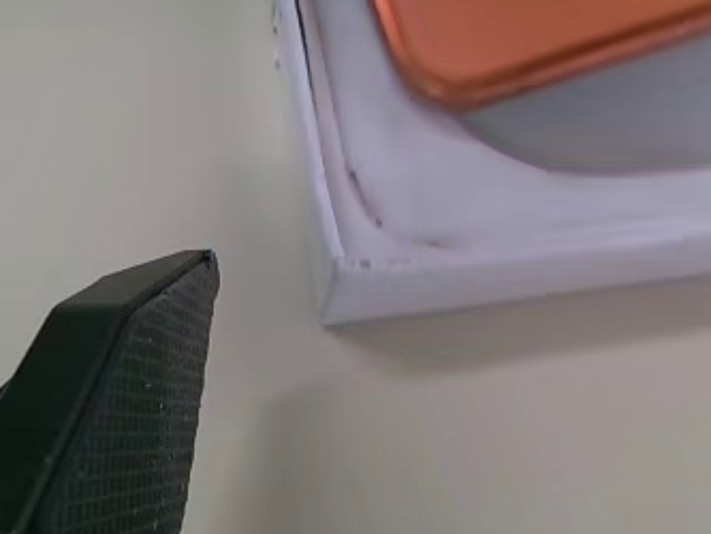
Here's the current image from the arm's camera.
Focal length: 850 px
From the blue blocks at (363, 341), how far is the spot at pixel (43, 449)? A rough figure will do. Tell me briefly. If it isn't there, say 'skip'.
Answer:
skip
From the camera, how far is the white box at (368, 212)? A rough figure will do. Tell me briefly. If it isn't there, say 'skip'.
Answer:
The white box at (368, 212) sits about 14 centimeters away.
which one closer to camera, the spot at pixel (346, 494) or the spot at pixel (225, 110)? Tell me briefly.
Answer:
The nearer one is the spot at pixel (346, 494).
